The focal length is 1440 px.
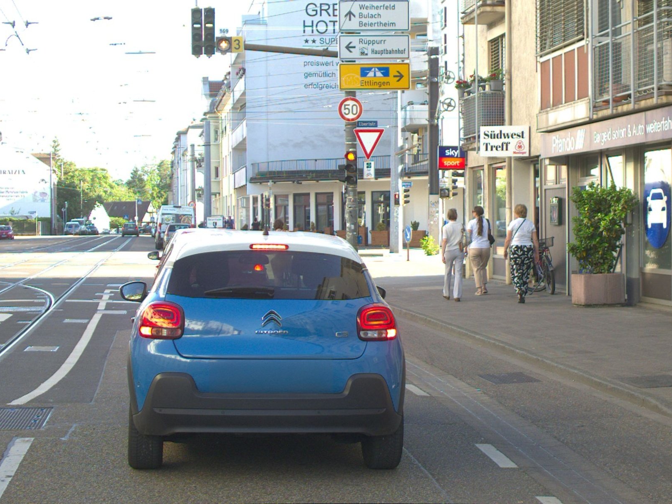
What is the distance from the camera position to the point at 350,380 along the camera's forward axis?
826cm

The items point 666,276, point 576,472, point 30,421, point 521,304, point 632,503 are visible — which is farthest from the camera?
point 521,304

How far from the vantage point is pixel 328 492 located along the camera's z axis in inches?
333

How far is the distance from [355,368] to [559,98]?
1765cm

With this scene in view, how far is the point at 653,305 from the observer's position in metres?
22.4

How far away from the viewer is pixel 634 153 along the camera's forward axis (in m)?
23.1

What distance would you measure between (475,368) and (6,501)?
835cm

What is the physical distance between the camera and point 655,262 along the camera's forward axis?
22.3m

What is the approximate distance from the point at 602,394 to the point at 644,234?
9.69 meters

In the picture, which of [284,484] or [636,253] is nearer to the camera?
[284,484]

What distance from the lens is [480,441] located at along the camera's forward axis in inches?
414

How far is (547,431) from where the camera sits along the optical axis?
11017 millimetres

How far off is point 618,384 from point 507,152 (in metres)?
15.8

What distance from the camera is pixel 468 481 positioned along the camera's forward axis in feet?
29.1

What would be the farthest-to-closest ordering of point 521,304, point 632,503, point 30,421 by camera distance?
point 521,304
point 30,421
point 632,503

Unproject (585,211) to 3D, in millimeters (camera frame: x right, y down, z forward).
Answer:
(4443, -715, 25600)

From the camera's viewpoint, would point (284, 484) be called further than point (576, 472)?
No

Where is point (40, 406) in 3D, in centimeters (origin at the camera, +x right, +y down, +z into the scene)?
(-247, 129, 1208)

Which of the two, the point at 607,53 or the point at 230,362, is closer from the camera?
the point at 230,362

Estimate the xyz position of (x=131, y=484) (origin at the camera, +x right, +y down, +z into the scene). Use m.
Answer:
(-1.21, 1.36, 8.52)

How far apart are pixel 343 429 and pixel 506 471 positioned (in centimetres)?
147

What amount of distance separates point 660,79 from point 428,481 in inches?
489

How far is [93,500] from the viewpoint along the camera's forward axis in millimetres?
8055
